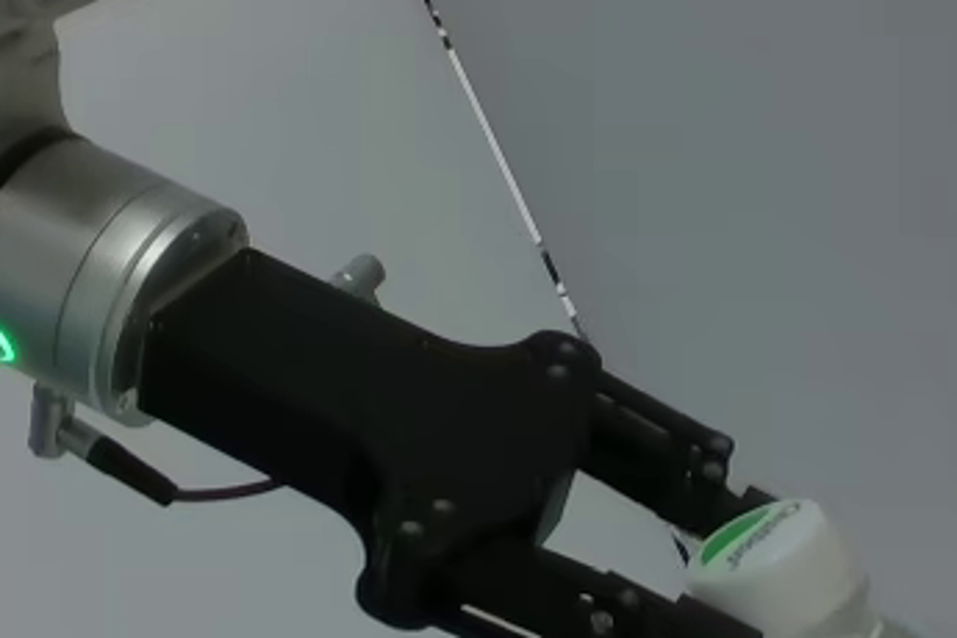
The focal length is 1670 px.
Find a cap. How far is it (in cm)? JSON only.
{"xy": [769, 550], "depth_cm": 37.4}
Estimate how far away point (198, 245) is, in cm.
38.2
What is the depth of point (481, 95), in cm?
97.1
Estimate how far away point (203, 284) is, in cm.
38.4
